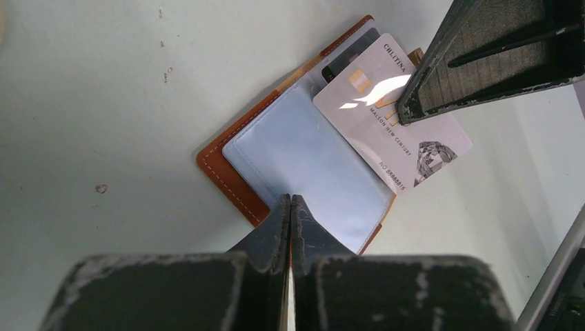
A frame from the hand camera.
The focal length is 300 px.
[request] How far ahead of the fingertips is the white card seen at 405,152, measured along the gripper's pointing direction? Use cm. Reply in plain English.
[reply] 3.8 centimeters forward.
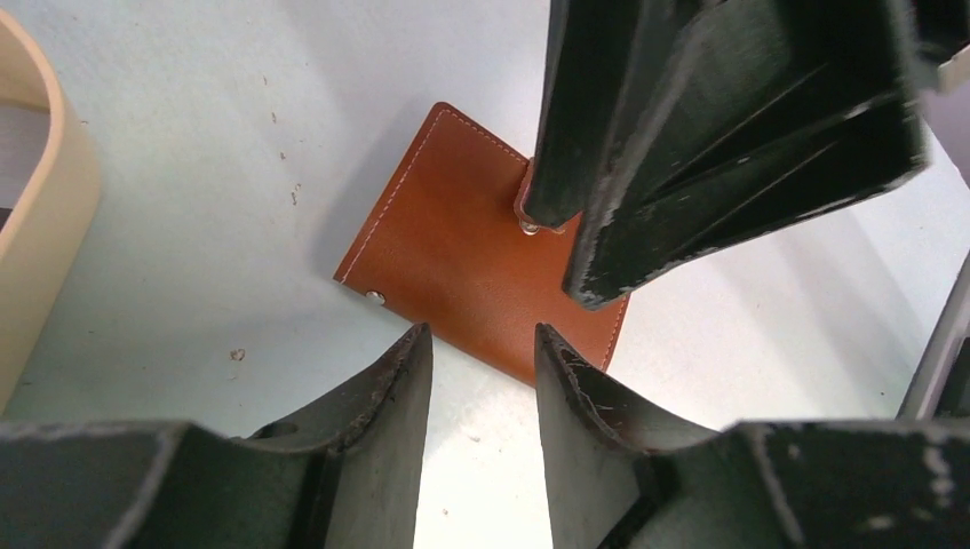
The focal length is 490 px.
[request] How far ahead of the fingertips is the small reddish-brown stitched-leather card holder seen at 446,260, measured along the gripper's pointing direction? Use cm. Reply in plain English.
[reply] 3.1 centimeters forward.
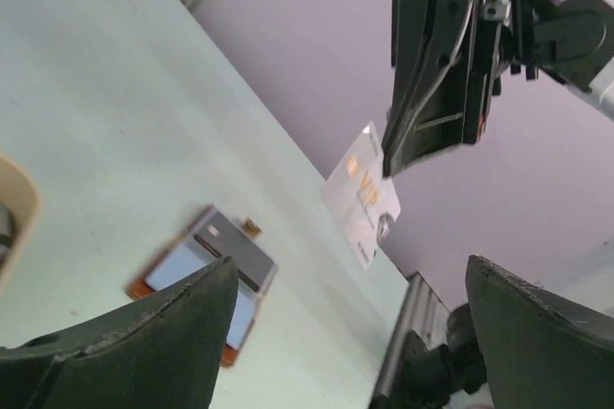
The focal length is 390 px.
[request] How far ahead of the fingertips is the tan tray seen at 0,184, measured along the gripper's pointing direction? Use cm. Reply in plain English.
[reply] 9.2 centimeters forward.
